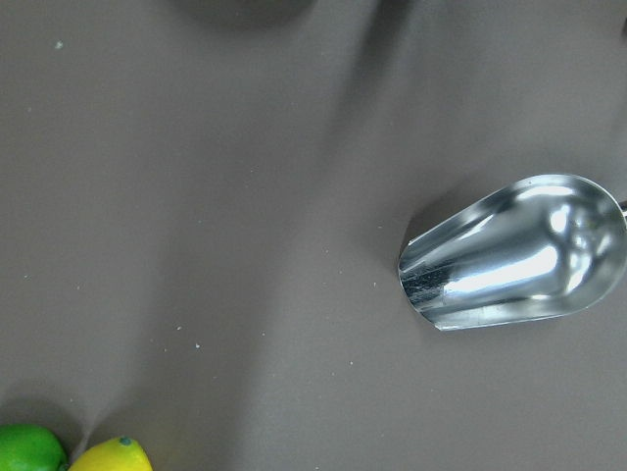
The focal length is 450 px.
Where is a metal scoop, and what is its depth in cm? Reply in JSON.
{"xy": [536, 250], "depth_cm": 32.1}
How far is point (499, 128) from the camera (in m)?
0.34
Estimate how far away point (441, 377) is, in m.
0.35
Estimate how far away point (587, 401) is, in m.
0.35
